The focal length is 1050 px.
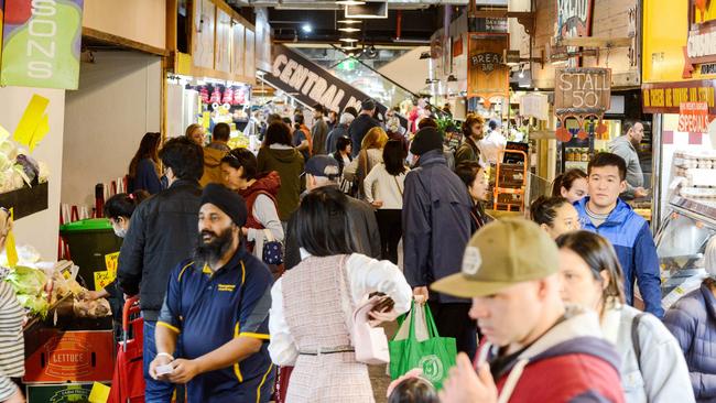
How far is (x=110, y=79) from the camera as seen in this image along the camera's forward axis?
12312mm

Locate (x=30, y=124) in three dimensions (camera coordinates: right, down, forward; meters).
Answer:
(-2.05, -0.48, 6.55)

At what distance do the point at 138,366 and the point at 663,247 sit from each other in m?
3.31

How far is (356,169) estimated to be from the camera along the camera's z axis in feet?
38.4

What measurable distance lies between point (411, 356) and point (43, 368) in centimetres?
218

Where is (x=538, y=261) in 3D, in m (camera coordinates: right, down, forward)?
(0.38, 0.13, 2.24)

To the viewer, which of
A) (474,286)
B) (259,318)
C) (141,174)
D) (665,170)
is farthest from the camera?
(141,174)

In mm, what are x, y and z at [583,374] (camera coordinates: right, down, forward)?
(473, 364, 2199)

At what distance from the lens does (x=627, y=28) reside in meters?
10.2

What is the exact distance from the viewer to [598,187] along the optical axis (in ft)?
18.6

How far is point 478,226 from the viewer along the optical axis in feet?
22.3

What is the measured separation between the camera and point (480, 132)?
41.1 feet

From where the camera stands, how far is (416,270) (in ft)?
21.4

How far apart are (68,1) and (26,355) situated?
2009 millimetres

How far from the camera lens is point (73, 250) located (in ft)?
26.4

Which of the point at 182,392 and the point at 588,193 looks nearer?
the point at 182,392

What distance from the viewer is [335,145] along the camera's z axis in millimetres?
16062

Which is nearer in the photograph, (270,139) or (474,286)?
(474,286)

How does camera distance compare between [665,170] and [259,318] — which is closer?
[259,318]

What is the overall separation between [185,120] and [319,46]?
27197mm

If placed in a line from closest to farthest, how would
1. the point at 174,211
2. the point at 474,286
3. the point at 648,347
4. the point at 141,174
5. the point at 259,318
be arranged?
the point at 474,286, the point at 648,347, the point at 259,318, the point at 174,211, the point at 141,174

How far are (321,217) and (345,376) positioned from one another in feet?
2.04

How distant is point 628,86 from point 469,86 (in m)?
10.2
